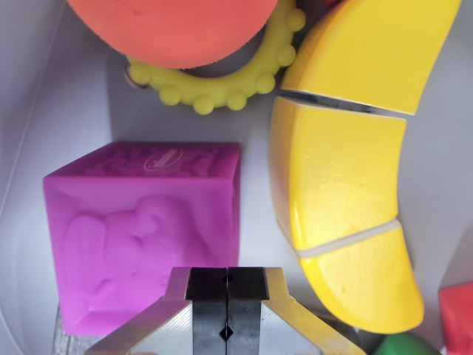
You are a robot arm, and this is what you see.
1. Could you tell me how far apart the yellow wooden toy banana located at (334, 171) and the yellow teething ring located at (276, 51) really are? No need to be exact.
2 inches
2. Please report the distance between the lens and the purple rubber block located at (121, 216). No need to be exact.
4 inches
